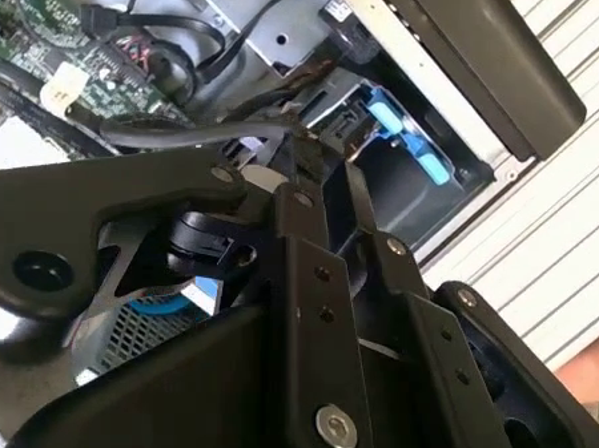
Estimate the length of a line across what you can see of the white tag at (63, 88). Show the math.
Real span ≈ 1.3 cm
Endpoints: (51, 80), (77, 99)
Span in pixels = √((77 - 51)² + (99 - 80)²) = 32 px
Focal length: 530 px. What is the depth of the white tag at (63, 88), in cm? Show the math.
Depth = focal length × real span / span in pixels = 530 × 1.3 / 32 = 21.5 cm
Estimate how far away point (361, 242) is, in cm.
12.3
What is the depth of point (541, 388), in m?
0.096
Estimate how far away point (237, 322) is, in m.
0.082
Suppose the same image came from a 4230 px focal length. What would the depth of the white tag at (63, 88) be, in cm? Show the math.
Depth = focal length × real span / span in pixels = 4230 × 1.3 / 32 = 171.8 cm
